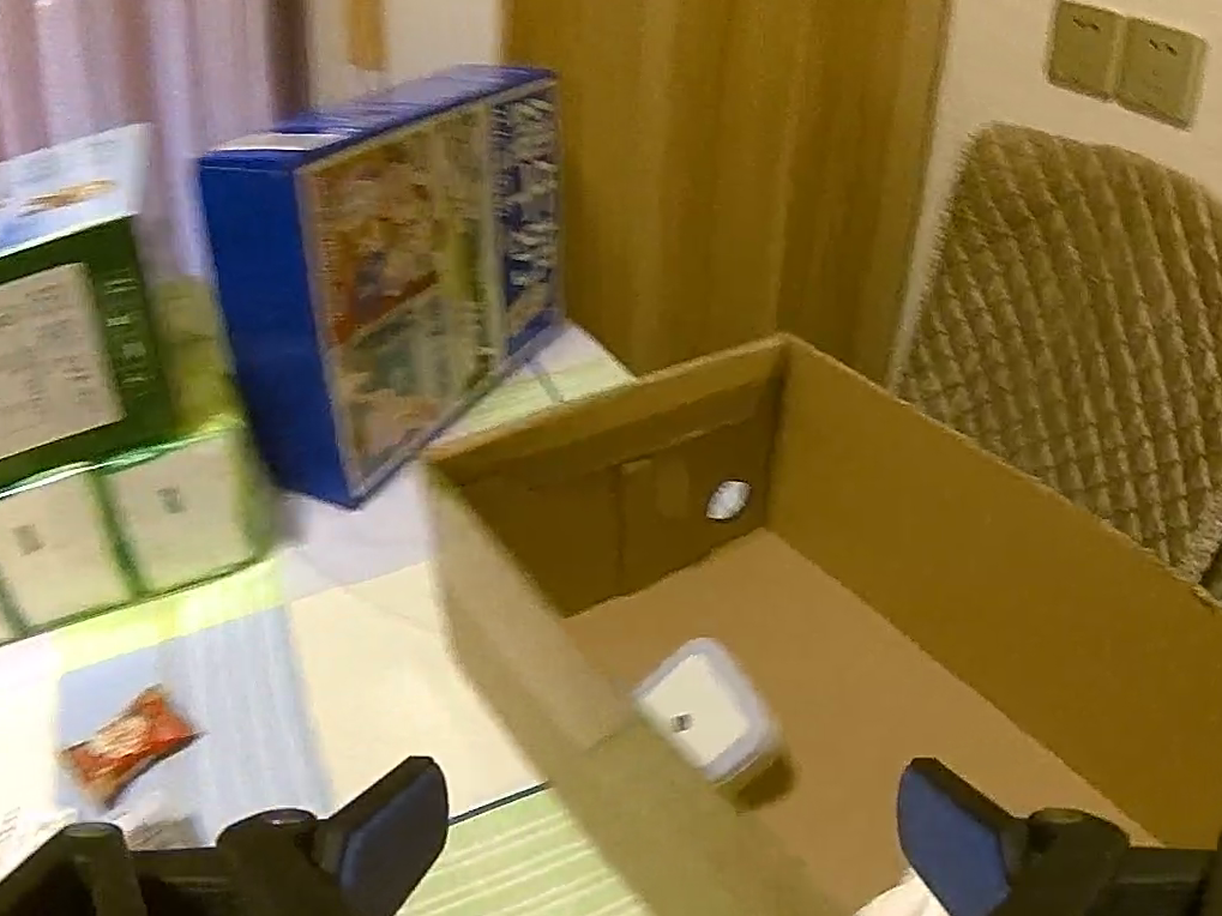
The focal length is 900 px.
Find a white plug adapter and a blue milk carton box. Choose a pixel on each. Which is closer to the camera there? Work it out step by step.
White plug adapter: at (706, 712), depth ≈ 37.3 cm
Blue milk carton box: at (413, 275), depth ≈ 52.3 cm
Comparison: 37.3 < 52.3
Closer to the camera: white plug adapter
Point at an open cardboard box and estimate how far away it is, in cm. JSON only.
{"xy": [1048, 526], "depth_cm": 37.3}
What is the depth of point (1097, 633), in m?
0.37
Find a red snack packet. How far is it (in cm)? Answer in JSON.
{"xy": [131, 736], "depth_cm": 37.3}
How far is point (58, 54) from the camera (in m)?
0.92
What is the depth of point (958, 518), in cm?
41.8
